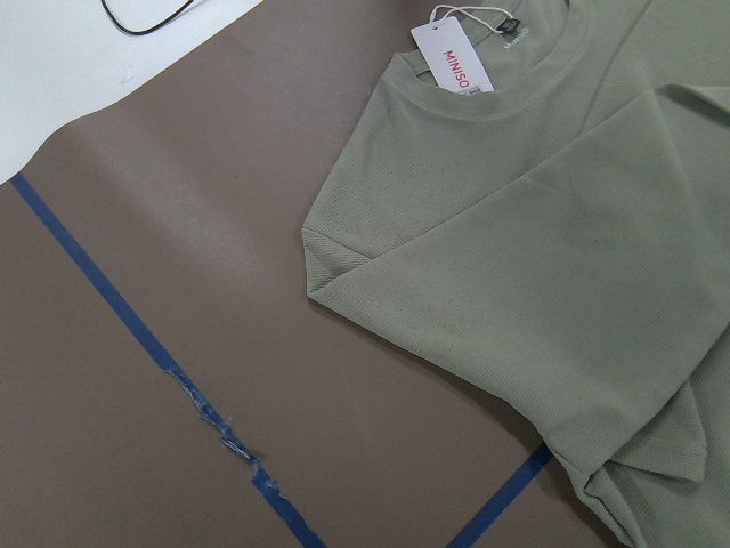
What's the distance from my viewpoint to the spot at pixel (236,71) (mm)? 425 millimetres
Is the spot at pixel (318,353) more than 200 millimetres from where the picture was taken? Yes
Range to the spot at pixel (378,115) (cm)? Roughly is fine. 41 centimetres
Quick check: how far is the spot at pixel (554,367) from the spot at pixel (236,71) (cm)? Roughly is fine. 33 centimetres
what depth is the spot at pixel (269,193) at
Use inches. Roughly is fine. 15 inches
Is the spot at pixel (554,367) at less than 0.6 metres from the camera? Yes
